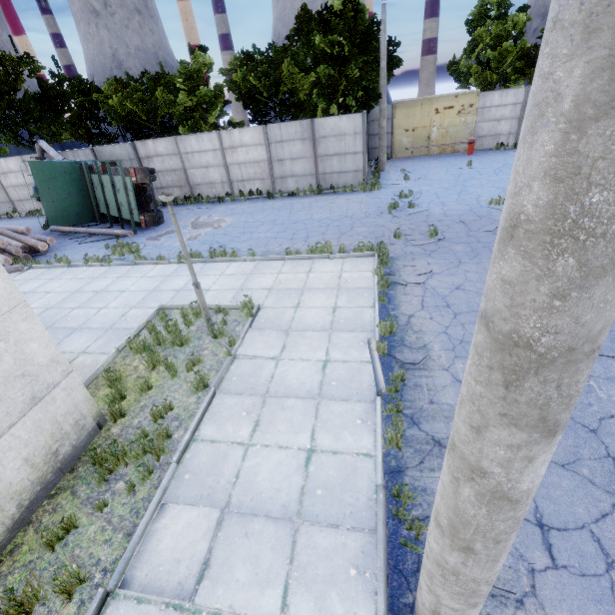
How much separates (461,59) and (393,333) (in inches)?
1552

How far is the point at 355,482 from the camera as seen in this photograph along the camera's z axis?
14.6ft

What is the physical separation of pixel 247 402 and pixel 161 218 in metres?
14.0

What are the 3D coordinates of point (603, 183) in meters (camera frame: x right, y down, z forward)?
(0.79, -0.33, 0.86)

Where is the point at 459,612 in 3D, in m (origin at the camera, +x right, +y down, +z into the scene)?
(1.20, 2.42, 2.56)

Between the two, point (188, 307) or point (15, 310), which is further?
point (188, 307)

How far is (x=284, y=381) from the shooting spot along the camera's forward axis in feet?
20.3

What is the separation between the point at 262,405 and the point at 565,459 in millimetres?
4556

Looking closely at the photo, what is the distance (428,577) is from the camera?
261 centimetres

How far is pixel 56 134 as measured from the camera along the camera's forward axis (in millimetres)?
23763

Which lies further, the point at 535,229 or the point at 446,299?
the point at 446,299

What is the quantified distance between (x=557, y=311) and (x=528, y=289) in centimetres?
12

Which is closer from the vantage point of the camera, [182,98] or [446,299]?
[446,299]

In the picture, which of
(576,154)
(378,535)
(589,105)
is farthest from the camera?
(378,535)

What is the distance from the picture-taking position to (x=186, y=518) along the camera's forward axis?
4.25m

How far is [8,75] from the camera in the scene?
899 inches

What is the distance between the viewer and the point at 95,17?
78265 mm

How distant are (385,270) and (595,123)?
8979 mm

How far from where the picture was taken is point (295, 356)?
22.2 feet

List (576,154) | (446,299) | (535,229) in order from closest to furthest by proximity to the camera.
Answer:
(576,154) < (535,229) < (446,299)

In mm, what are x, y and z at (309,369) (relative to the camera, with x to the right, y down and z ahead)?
(46, 1246, 6399)

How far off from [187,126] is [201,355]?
57.5 feet

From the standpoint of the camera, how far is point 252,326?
7.89 meters
